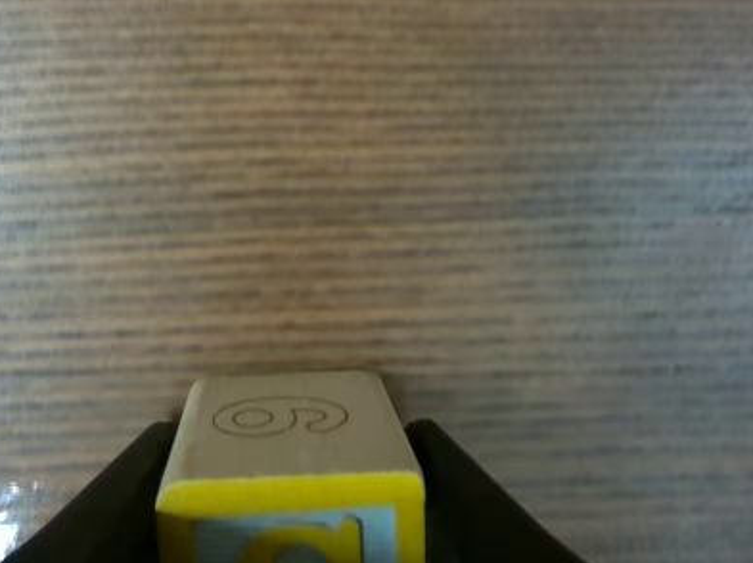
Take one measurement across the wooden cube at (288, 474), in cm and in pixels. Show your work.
True size ≈ 3.0 cm
Edge pixels: (163, 474), (420, 474)
Apparent size = 420 - 163 = 257 px
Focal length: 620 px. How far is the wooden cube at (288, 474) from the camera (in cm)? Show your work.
Distance = focal length × true size / apparent size = 620 × 3.0 / 257 = 7.2 cm
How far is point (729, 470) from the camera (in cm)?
10.7
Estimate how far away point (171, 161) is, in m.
0.095
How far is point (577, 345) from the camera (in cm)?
10.2
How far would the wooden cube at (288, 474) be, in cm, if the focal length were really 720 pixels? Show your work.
Distance = focal length × true size / apparent size = 720 × 3.0 / 257 = 8.4 cm
